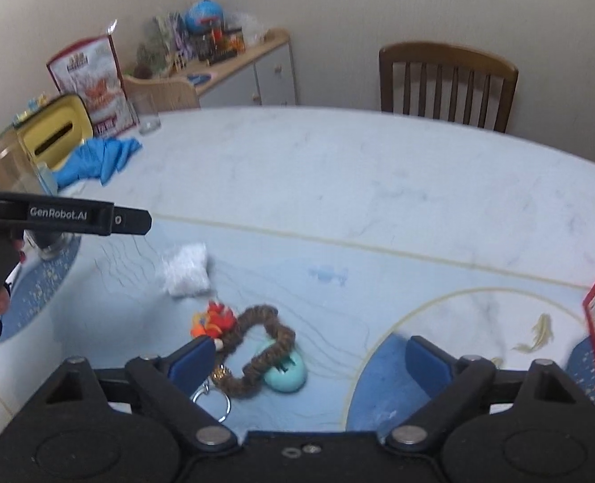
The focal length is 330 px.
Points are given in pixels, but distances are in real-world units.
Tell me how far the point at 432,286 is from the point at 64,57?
77.3 cm

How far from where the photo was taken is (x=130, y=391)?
78mm

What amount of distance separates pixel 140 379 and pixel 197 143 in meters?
0.505

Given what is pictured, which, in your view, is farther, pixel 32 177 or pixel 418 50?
pixel 418 50

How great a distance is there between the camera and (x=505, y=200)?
335 millimetres

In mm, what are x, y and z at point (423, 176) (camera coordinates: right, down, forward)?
(151, -80, 379)

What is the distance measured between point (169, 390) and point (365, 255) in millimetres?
251

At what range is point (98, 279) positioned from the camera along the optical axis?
32.4 cm

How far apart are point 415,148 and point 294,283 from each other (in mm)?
271

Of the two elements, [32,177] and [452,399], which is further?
[32,177]

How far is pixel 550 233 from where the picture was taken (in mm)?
290

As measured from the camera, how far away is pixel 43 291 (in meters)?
0.322

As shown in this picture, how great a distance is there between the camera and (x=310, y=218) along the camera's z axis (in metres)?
0.347

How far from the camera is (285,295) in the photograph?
0.918 feet

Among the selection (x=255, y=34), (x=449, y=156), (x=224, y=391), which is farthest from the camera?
(x=255, y=34)

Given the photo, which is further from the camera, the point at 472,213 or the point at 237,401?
the point at 472,213

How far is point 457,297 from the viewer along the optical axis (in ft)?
0.835

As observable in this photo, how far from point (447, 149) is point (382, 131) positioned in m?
0.103

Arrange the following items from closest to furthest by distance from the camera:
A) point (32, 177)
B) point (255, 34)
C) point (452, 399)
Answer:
point (452, 399) → point (32, 177) → point (255, 34)

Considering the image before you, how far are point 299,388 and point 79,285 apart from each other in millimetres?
278

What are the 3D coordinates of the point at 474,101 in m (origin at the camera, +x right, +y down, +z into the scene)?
(0.589, -0.488, 0.943)

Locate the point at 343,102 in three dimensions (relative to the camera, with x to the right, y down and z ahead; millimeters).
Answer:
(167, -525, 1174)

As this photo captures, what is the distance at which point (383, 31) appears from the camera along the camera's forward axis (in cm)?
93.4
